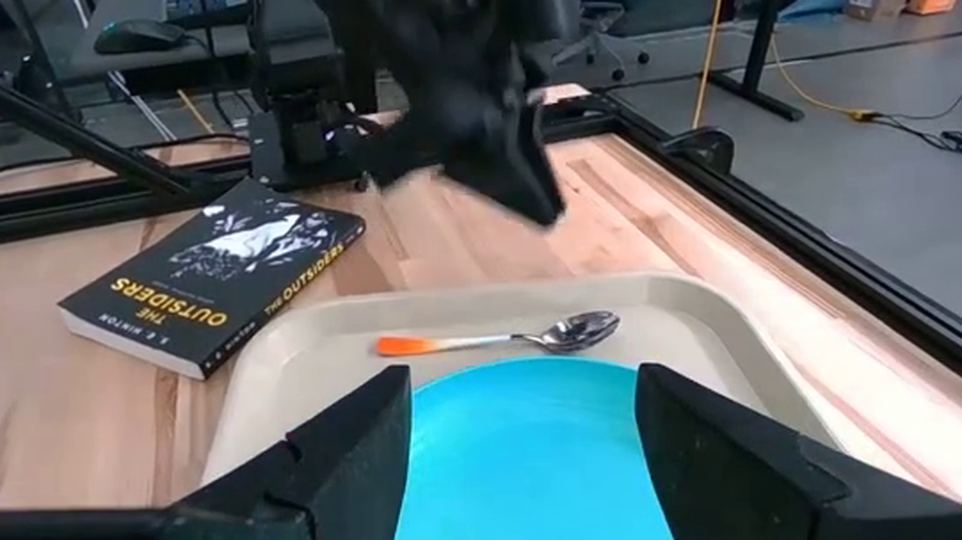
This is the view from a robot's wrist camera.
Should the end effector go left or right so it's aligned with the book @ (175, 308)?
Relative to the gripper, the book is on the left.

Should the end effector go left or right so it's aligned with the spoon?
Relative to the gripper, the spoon is on the right.

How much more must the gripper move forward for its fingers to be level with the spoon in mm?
Along the tool axis, the spoon sits beyond the tool tip by 279 mm.

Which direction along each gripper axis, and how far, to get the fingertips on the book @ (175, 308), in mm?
The hand-frame displacement from the fingertips to the book @ (175, 308) is 239 mm left, 109 mm down and 302 mm forward.

